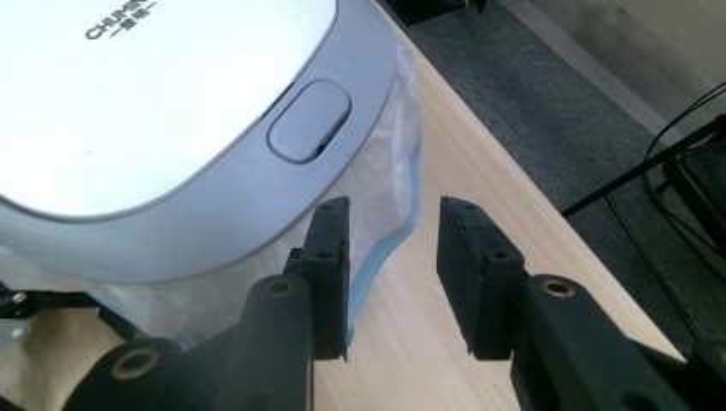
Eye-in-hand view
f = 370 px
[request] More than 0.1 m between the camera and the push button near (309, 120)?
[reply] Yes.
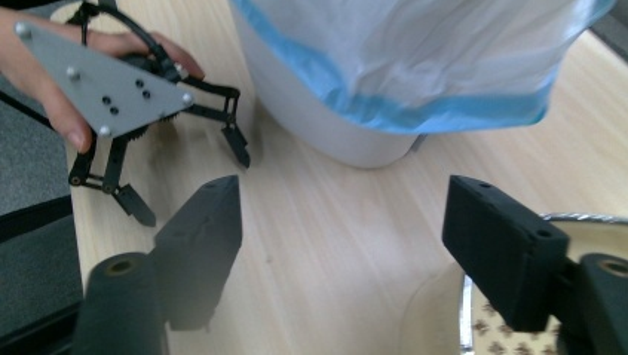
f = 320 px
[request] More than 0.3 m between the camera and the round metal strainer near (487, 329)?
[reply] No.
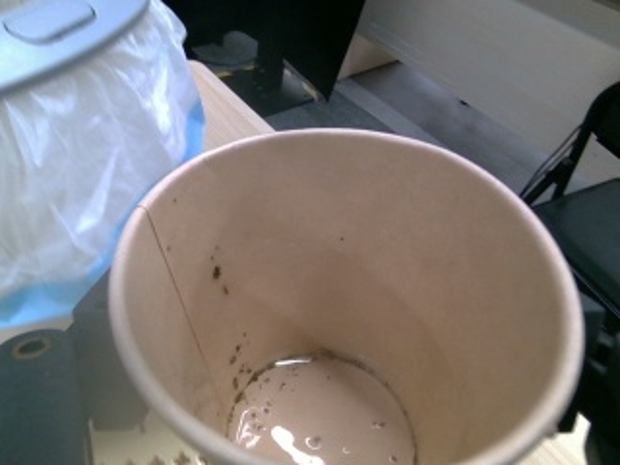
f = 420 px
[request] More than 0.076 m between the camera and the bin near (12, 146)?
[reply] Yes.
